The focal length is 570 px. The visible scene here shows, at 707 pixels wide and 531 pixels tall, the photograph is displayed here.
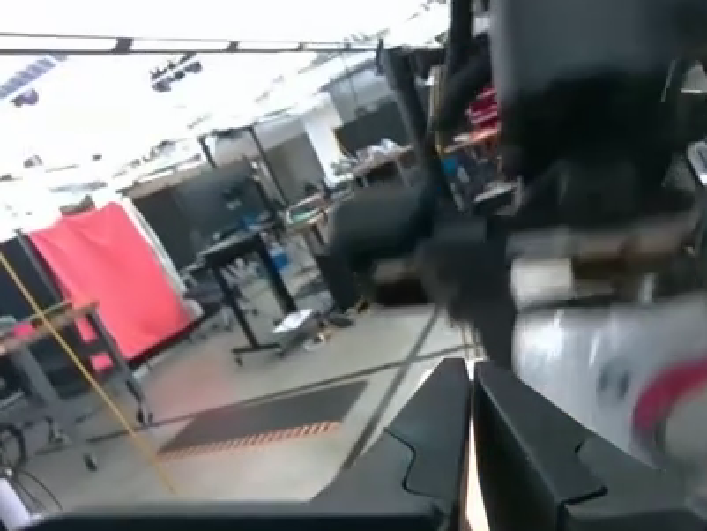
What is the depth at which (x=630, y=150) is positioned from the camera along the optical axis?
166 mm

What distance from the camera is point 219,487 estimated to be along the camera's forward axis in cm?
292.7

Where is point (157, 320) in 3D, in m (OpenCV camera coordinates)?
(-1.702, 0.486, 5.227)

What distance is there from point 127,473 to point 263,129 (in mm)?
3371

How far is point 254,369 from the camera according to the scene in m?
4.58

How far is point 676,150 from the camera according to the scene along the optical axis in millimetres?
164

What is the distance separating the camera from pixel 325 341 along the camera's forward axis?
4502 millimetres

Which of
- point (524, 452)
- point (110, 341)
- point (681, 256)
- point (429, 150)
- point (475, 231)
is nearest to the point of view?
point (524, 452)

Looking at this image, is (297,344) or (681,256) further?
(297,344)

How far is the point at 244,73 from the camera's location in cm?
565.1

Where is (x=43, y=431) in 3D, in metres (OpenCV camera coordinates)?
(-2.290, 1.238, 4.462)

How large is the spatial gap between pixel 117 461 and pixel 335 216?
164.55 inches

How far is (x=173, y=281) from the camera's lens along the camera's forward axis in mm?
5344

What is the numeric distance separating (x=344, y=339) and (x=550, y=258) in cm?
421.6

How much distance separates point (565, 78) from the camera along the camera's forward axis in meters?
0.15

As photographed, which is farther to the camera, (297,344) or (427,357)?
(297,344)

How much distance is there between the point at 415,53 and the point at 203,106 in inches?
189.57

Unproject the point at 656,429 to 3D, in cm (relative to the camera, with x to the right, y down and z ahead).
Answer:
(8.2, 4.4, 14.5)

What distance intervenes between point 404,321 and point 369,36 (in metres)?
2.91

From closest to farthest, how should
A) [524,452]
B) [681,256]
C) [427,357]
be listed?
[524,452] → [681,256] → [427,357]

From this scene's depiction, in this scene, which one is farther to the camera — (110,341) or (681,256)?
(110,341)

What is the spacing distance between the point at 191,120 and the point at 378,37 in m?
1.94

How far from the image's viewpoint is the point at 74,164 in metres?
5.30
